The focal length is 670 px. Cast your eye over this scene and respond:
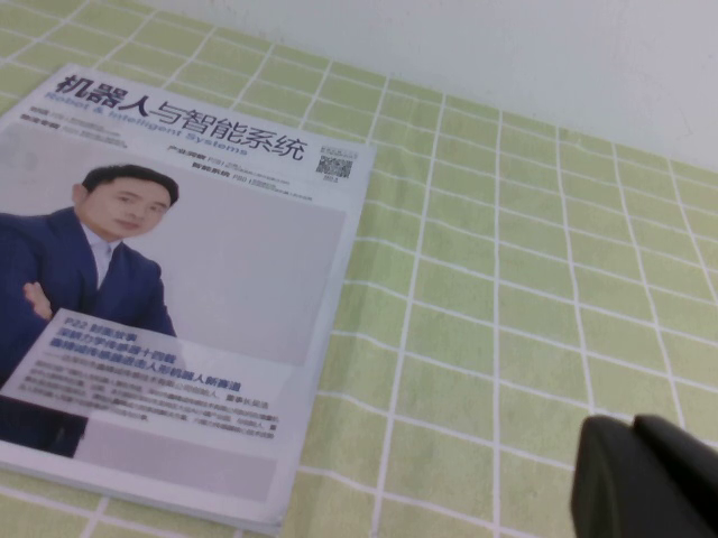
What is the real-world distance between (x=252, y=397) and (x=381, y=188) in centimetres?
19.7

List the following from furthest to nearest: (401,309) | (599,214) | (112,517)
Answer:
(599,214), (401,309), (112,517)

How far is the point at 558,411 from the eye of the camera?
32.5 centimetres

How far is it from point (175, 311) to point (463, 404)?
0.140m

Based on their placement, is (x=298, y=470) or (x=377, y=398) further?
(x=377, y=398)

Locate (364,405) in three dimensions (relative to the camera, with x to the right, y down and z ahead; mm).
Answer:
(5, 53, 299)

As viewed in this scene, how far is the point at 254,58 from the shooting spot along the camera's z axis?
53.2 cm

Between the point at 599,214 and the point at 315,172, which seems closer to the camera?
the point at 315,172

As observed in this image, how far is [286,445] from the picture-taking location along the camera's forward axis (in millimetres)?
271

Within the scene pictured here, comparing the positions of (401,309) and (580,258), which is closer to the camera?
(401,309)

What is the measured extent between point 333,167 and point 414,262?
0.097 m

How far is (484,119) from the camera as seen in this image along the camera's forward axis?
1.802 ft

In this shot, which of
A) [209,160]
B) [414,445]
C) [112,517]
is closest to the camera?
[112,517]

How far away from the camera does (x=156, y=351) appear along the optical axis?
11.47 inches

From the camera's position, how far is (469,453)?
29.4cm

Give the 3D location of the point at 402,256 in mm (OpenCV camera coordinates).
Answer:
(28, -18, 388)

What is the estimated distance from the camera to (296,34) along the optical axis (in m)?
0.558

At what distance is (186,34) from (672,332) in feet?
1.361

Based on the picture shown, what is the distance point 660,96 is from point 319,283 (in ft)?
1.186

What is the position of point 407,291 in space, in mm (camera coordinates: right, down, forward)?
(30, 3, 365)

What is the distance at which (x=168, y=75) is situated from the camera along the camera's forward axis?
1.577 ft

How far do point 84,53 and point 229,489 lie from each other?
0.357m

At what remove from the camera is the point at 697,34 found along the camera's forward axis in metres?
0.510
